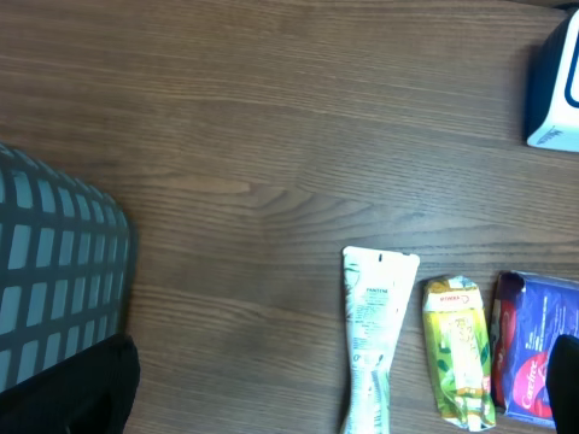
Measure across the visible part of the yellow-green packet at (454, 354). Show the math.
True size ≈ 5.5 cm
Edges: (429, 358), (488, 351)
Size in the image = √((488 - 429)² + (358 - 351)²) = 59 px
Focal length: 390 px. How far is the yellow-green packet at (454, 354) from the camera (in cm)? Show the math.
Distance from the camera = focal length · true size / size in the image = 390 · 5.5 / 59 = 36.4 cm
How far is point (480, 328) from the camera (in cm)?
36.4
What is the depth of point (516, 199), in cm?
41.9
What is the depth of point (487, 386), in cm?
35.5
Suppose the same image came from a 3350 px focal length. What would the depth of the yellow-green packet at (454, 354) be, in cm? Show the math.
Distance from the camera = focal length · true size / size in the image = 3350 · 5.5 / 59 = 312.3 cm
